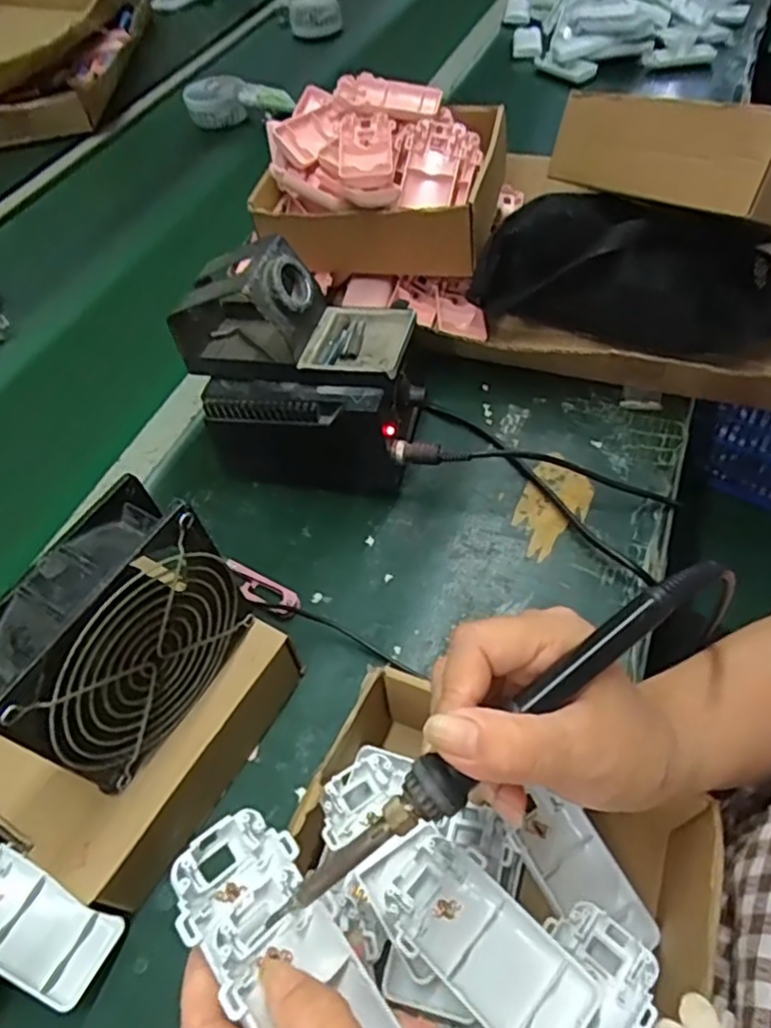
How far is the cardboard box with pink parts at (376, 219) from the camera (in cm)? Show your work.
Opposite edges: (251, 191), (501, 190)
True size parallel to the image plane ≈ 24.0 cm
Size in pixels = √((501 - 251)² + (191 - 190)²) = 250 px
Focal length ≈ 660 px
Distance from the camera = focal length × true size / size in pixels = 660 × 24.0 / 250 = 63.4 cm
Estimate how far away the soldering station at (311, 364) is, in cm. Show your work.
Opposite edges: (281, 237), (281, 483)
True size parallel to the image plane ≈ 18.4 cm
Size in pixels = 483 - 237 = 246 px
Distance from the camera = focal length × true size / size in pixels = 660 × 18.4 / 246 = 49.4 cm
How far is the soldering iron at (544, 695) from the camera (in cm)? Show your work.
Opposite edges: (269, 920), (731, 597)
True size parallel to the image plane ≈ 20.8 cm
Size in pixels = √((731 - 269)² + (920 - 597)²) = 564 px
Distance from the camera = focal length × true size / size in pixels = 660 × 20.8 / 564 = 24.3 cm
